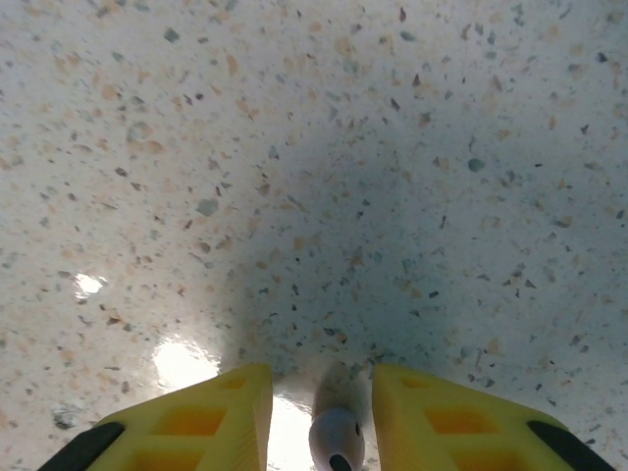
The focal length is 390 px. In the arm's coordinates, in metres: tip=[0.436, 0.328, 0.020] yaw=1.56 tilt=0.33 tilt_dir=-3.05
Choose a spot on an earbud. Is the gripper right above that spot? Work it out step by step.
Earbud: pixel (337, 441)
Where the gripper would land: (321, 373)
Error right in the picture ~ 0.003 m
Error up in the picture ~ -0.011 m
Picture right, in the arm's axes = (cos(yaw), sin(yaw)) = (cos(1.56), sin(1.56)) = (0.011, 1.000)
Picture up, in the arm's axes = (-sin(yaw), cos(yaw)) = (-1.000, 0.011)
Move = error right * picture right + error up * picture up = 0.003 * (0.011, 1.000) + (-0.011) * (-1.000, 0.011) = (0.011, 0.003) m
Target = tip + move = (0.436, 0.328) + (0.011, 0.003) = (0.447, 0.331) m
Length of the move = sqrt(0.011**2 + 0.003**2) = 0.011 m
Lined up (within 0.02 m)? 0.011 < 0.02, so yes
